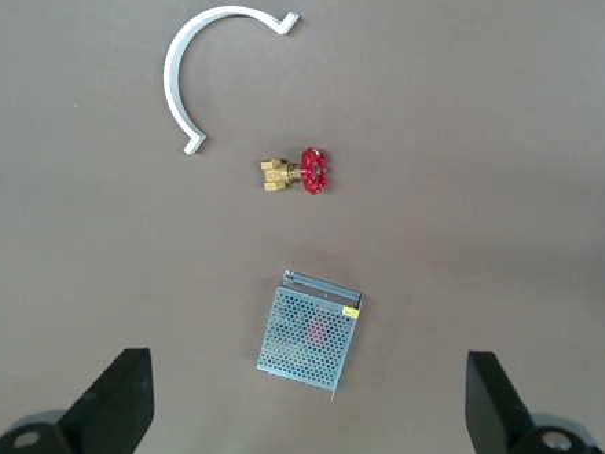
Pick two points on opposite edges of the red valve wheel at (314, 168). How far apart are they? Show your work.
Physical size ≈ 5.1 cm
Opposite edges: (314, 147), (314, 194)
Apparent size = 194 - 147 = 47 px
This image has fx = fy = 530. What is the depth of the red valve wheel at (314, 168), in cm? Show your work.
Distance from the camera = focal length * physical size / apparent size = 530 * 5.1 / 47 = 57.5 cm
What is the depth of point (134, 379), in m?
0.138
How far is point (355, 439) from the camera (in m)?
0.680
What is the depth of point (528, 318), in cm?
63.1
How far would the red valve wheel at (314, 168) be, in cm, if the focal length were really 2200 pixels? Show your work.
Distance from the camera = focal length * physical size / apparent size = 2200 * 5.1 / 47 = 238.7 cm
